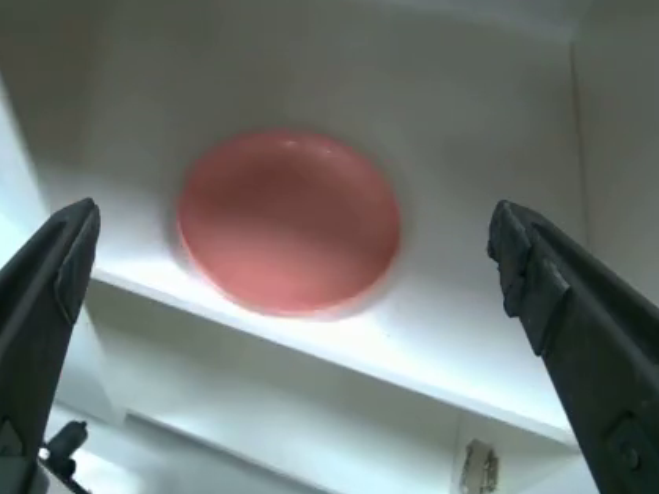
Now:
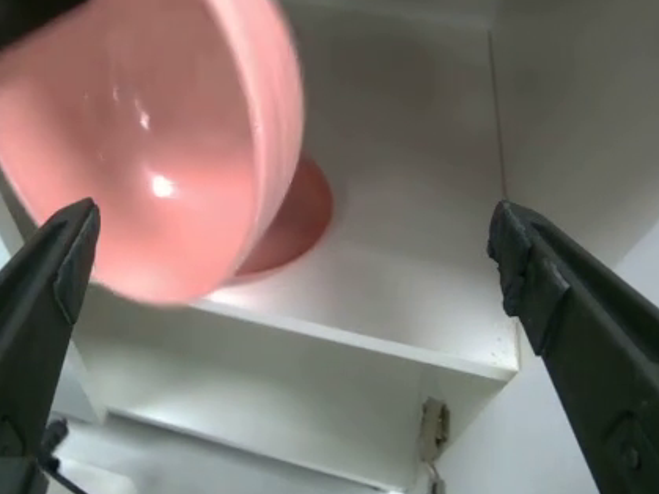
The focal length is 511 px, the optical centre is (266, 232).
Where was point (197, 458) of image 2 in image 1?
[216, 469]
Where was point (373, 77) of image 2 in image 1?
[443, 86]
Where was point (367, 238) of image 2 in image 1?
[431, 268]
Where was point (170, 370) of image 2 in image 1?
[196, 377]
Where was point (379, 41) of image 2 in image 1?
[451, 46]
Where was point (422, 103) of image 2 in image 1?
[496, 118]
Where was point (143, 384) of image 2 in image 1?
[168, 390]
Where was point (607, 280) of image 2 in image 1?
on the gripper
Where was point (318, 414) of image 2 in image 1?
[349, 440]
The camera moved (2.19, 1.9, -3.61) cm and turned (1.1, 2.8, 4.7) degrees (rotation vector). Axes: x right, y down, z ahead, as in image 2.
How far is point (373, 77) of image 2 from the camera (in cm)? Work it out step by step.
In image 1: (443, 86)
Lens distortion: small
With the camera's turn undone = (443, 86) rotated by (-1.1, -2.8, -4.7) degrees = (403, 86)
Shift in x = 403 − 373 = 30 px
Pixels from centre = 403 − 266 = 137 px
Depth = (focal length × move right − pixels from centre × move ahead) / shift = (511 × 2.19 − 137 × (-3.61)) / 30 = (1119.09 − (-494.57)) / 30 = 1613.66 / 30 = 53.8 cm
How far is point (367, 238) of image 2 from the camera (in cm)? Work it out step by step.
In image 1: (431, 268)
Lens distortion: small
With the camera's turn undone = (431, 268) rotated by (-1.1, -2.8, -4.7) degrees = (407, 265)
Shift in x = 407 − 367 = 40 px
Pixels from centre = 407 − 266 = 141 px
Depth = (focal length × move right − pixels from centre × move ahead) / shift = (511 × 2.19 − 141 × (-3.61)) / 40 = (1119.09 − (-509.01)) / 40 = 1628.1 / 40 = 40.7 cm
